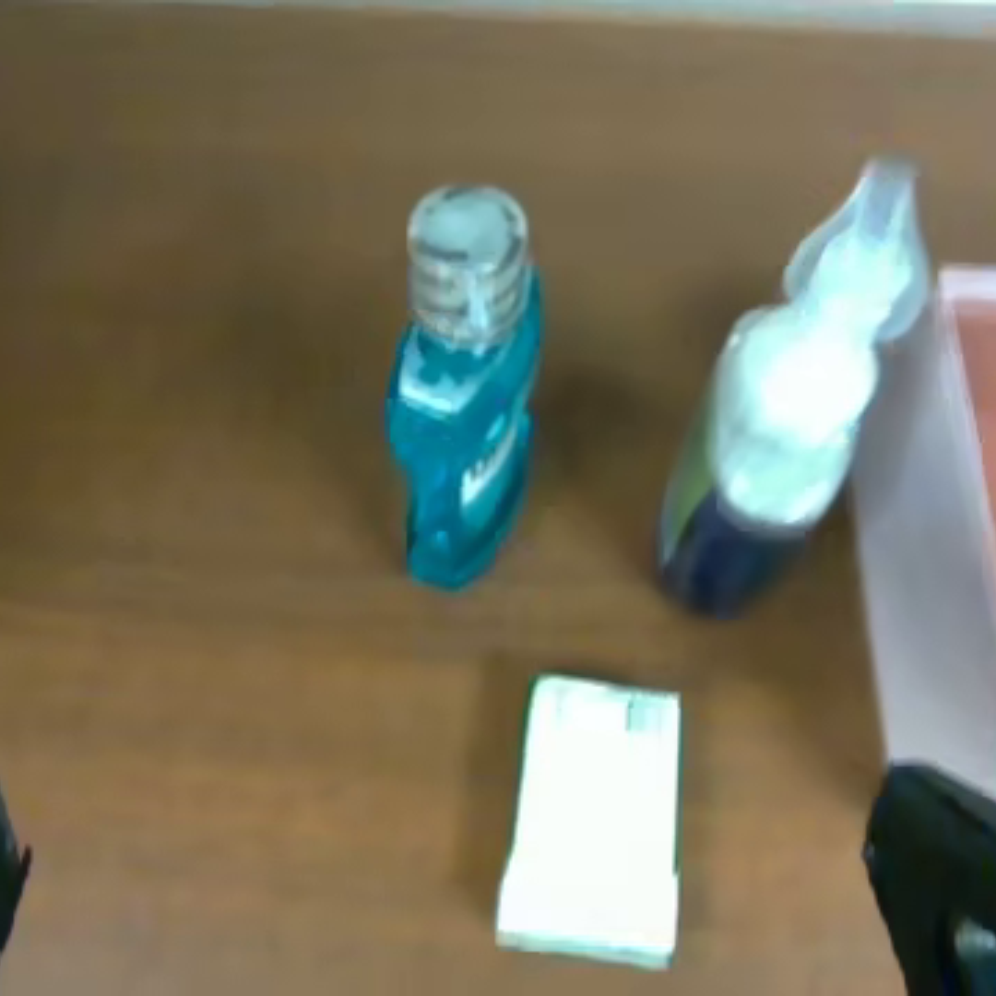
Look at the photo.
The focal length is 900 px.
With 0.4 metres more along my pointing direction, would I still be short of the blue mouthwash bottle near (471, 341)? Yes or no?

No.

